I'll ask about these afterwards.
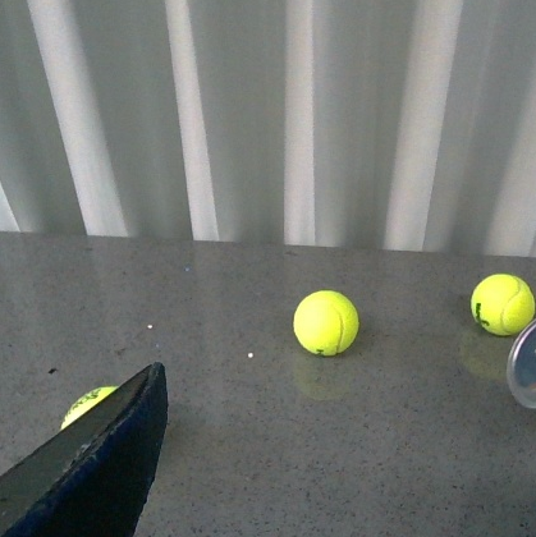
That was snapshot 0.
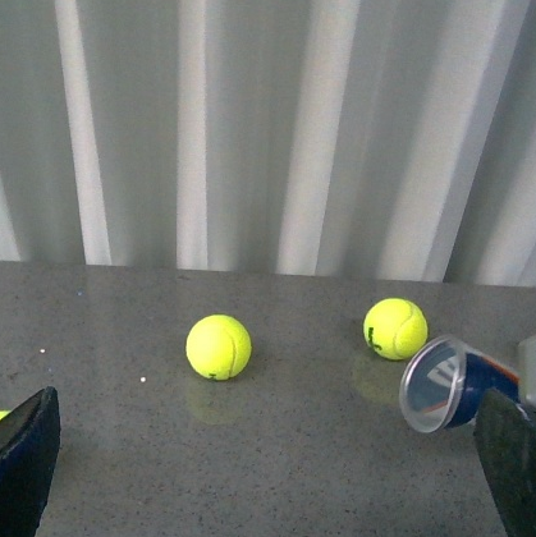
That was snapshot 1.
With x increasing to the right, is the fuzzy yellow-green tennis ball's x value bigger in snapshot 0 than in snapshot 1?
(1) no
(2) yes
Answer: 2
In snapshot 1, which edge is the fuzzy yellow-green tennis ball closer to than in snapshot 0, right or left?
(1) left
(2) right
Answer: 1
